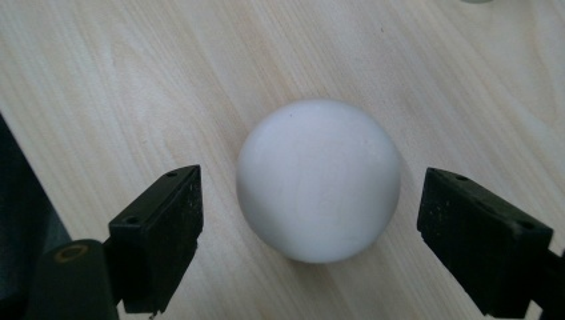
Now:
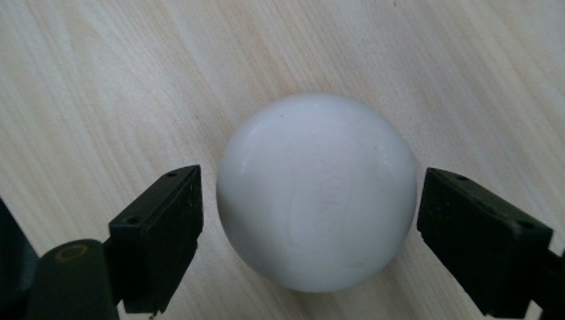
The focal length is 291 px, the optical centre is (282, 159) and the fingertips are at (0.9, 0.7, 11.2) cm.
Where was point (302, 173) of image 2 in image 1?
[307, 162]
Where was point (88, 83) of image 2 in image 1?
[125, 93]
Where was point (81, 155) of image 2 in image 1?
[116, 153]
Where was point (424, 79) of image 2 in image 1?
[408, 91]
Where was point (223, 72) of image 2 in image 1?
[239, 85]
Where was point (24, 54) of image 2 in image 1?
[73, 68]
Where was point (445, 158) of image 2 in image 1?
[428, 157]
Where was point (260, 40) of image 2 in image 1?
[271, 59]
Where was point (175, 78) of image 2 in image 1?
[199, 89]
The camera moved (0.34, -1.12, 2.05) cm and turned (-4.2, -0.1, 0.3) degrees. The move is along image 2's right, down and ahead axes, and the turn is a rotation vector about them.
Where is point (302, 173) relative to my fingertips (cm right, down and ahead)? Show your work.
Same point in image 1: (307, 162)
Lens distortion: small
Corrected for the turn = (307, 162) rotated by (4.2, 0.1, -0.3) degrees = (308, 141)
Disparity in y = 141 − 173 = -32 px
Pixels from centre = 141 − 159 = -18 px
Depth = (focal length × move down − pixels from centre × move ahead) ÷ disparity = (291 × (-1.12) − (-18) × 2.05) ÷ (-32) = (-325.92 − (-36.9)) ÷ (-32) = -289.02 ÷ (-32) = 9.0 cm
Right of the camera = (x − centre x) × depth ÷ focal length = (302 − 282) × 9.0 ÷ 291 = 0.6 cm
Down from the camera = (y − centre y) × depth ÷ focal length = (173 − 159) × 9.0 ÷ 291 = 0.4 cm
Offset = (right, down, depth) − fingertips = (0.6, 0.4, 9.0) − (0.9, 0.7, 11.2) = (-0.3, -0.3, -2.2) cm
If I closed now, would that point be between the fingertips? yes
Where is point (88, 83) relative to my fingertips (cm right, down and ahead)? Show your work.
Same point in image 1: (125, 93)
Lens distortion: small
Corrected for the turn = (125, 93) rotated by (4.2, 0.1, -0.3) degrees = (122, 71)
Disparity in x = 122 − 88 = 34 px
Pixels from centre = 122 − 282 = -160 px
Depth = (focal length × move right − pixels from centre × move ahead) ÷ disparity = (291 × 0.34 − (-160) × 2.05) ÷ 34 = (98.94 − (-328)) ÷ 34 = 426.94 ÷ 34 = 12.6 cm
Right of the camera = (x − centre x) × depth ÷ focal length = (88 − 282) × 12.6 ÷ 291 = -8.4 cm
Down from the camera = (y − centre y) × depth ÷ focal length = (83 − 159) × 12.6 ÷ 291 = -3.3 cm
Offset = (right, down, depth) − fingertips = (-8.4, -3.3, 12.6) − (0.9, 0.7, 11.2) = (-9.3, -4.0, 1.4) cm
If I closed now, would that point be between the fingertips? no
